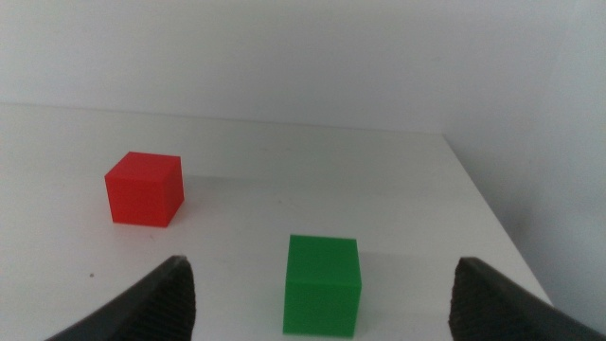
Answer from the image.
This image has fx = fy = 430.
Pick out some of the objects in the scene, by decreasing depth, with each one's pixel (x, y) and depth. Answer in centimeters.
- red cube: [143, 188], 38.1 cm
- green cube: [323, 286], 27.7 cm

